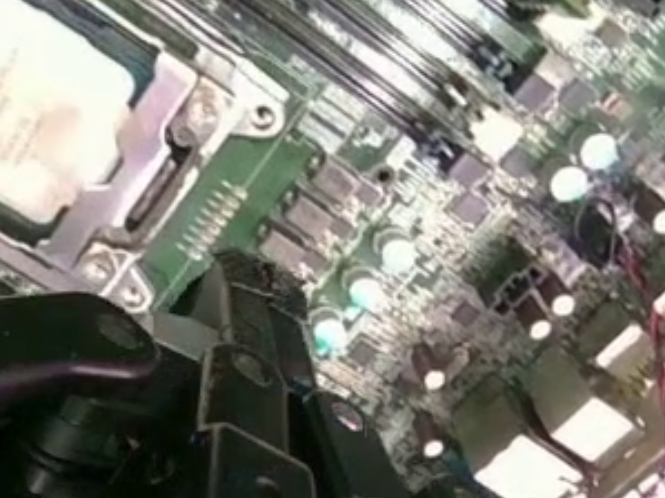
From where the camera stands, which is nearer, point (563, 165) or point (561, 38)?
point (561, 38)

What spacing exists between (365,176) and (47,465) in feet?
0.429

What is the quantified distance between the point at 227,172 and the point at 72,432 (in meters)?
0.120

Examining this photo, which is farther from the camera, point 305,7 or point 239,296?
point 305,7

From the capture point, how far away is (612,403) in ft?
0.720

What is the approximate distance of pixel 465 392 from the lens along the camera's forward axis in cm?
24.4

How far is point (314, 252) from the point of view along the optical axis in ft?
0.729

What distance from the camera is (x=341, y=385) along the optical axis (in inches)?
9.43

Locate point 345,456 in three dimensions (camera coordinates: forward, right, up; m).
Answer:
(0.114, 0.002, -0.027)

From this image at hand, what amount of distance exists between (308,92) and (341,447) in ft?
0.359

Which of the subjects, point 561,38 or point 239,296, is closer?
point 239,296

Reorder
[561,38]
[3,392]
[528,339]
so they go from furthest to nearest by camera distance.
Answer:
[528,339], [561,38], [3,392]

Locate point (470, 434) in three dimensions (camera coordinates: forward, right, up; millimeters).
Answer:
(234, 35, -49)

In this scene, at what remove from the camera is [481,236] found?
8.91 inches

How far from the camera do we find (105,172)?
7.93 inches

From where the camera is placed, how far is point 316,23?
0.199 meters

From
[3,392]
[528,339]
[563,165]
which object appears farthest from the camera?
[528,339]

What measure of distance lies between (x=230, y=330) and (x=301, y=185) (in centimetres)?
8.8

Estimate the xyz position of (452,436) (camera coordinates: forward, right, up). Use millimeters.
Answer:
(244, 32, -51)

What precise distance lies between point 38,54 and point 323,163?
0.068 metres

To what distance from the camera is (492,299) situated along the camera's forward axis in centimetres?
22.4

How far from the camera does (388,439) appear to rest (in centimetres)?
24.8
